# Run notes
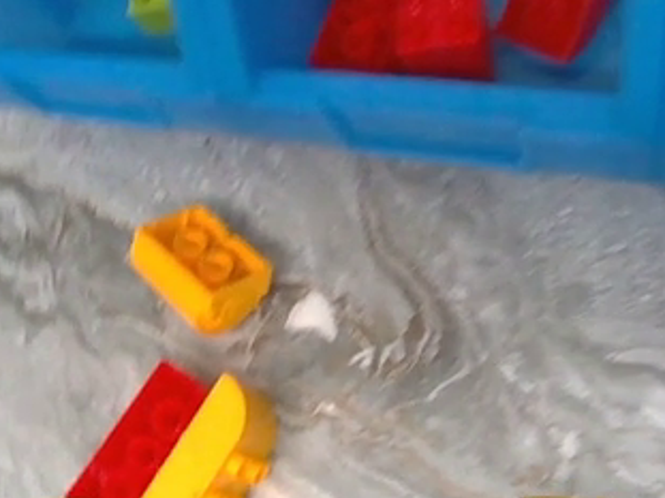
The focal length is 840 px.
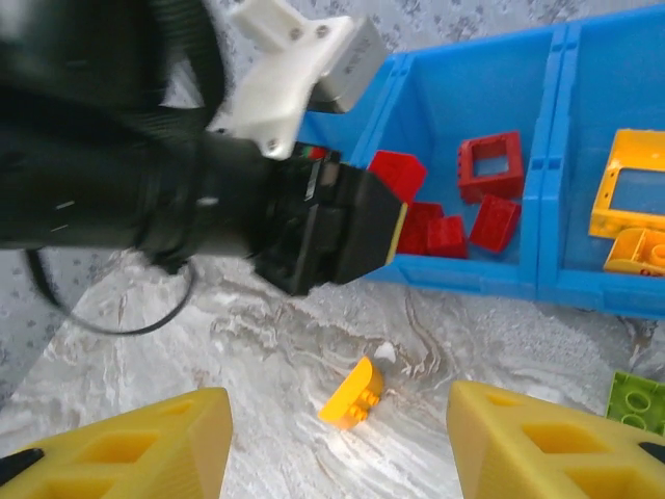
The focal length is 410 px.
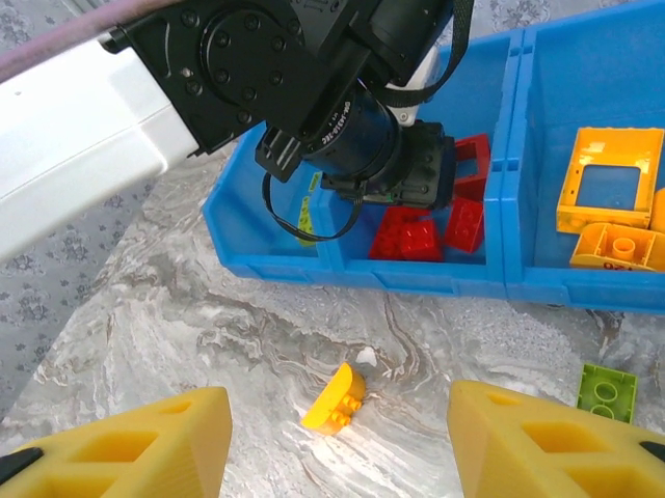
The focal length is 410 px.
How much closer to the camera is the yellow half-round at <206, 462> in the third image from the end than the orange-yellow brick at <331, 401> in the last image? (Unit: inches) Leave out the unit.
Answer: 2.2
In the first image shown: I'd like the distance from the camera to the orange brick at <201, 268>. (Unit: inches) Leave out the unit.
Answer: 12.6
